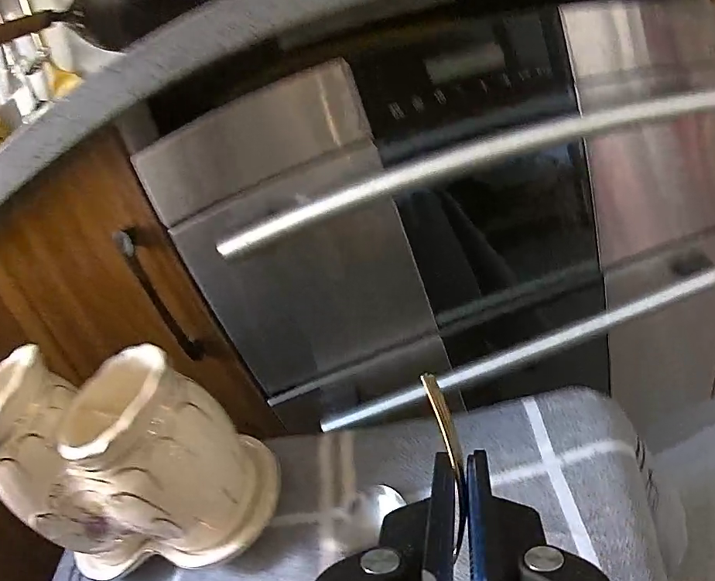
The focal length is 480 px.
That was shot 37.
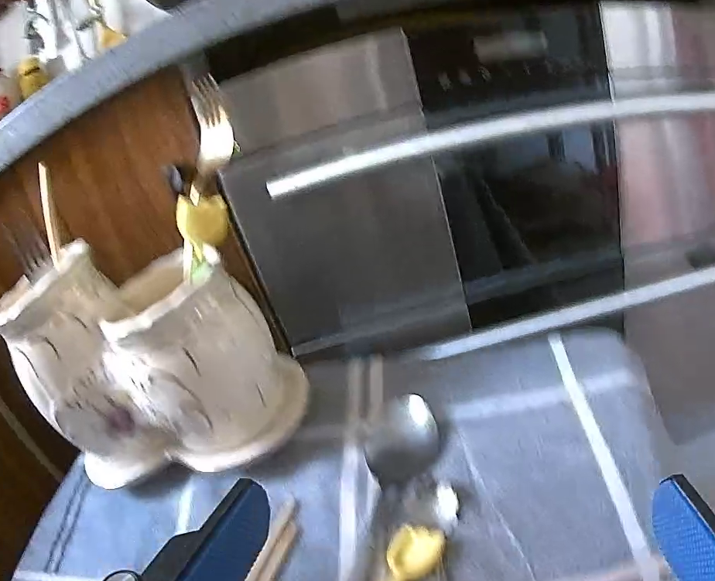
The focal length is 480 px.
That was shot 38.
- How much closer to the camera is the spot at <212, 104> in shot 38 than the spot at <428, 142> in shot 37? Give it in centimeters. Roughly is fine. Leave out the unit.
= 13
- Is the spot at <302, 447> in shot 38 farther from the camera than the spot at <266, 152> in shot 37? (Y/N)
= N
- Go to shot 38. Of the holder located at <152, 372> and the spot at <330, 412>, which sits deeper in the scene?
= spot at <330, 412>
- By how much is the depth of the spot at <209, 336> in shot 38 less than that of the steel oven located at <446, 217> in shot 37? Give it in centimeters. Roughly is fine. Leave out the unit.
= 20
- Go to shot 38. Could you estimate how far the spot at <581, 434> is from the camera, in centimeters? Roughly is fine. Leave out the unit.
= 22
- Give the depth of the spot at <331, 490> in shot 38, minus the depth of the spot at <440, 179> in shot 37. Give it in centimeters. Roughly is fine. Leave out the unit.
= -13
